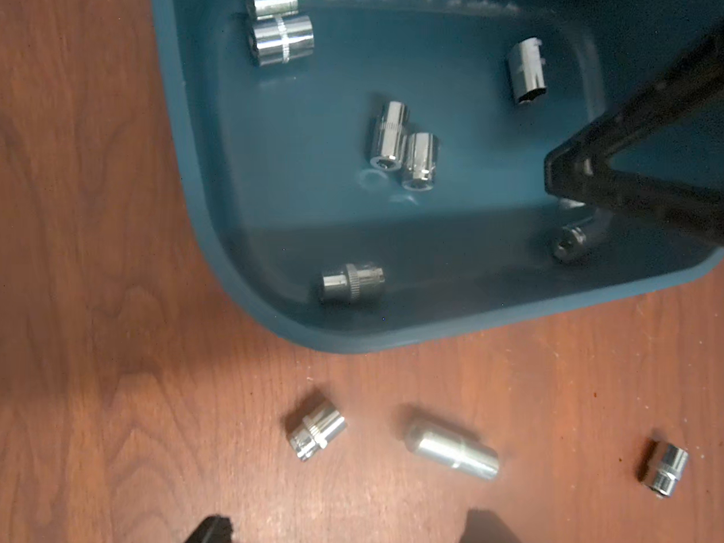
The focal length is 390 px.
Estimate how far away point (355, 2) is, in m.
0.19
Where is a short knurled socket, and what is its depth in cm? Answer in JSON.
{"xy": [355, 283], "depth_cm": 17.3}
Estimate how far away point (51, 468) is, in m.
0.15
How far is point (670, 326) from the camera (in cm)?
25.5
